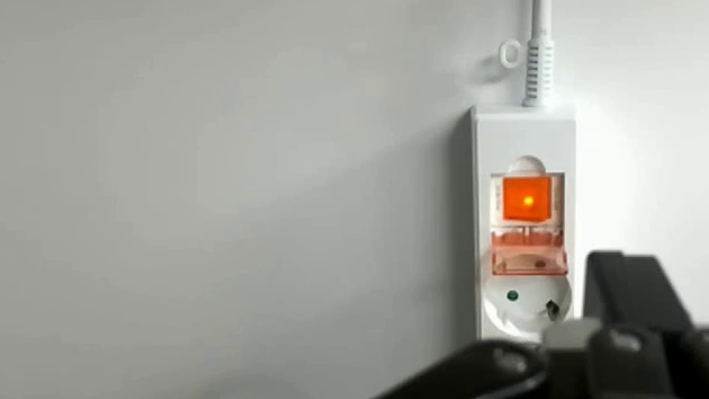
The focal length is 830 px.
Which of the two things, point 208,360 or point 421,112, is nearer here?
point 421,112

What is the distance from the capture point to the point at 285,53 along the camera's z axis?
0.399 meters

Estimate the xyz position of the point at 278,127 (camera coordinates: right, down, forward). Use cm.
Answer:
(-3.5, -3.4, 41.0)

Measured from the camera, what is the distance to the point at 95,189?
43.4 cm

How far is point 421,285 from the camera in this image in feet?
1.379

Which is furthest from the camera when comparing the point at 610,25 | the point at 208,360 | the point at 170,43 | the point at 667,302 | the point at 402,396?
the point at 208,360

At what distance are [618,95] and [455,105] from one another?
0.078m

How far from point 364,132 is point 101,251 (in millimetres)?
150

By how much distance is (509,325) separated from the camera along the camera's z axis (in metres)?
0.386

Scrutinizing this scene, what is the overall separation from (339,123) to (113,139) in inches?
4.38

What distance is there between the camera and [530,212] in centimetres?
37.4

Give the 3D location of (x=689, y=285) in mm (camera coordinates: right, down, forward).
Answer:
(169, 44, 399)

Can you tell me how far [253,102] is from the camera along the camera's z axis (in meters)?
0.408

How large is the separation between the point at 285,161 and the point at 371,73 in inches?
2.42

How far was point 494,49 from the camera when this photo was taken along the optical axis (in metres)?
0.382

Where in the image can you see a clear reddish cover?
(528,258)

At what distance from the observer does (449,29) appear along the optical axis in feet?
1.257

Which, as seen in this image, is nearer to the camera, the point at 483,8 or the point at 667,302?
the point at 667,302
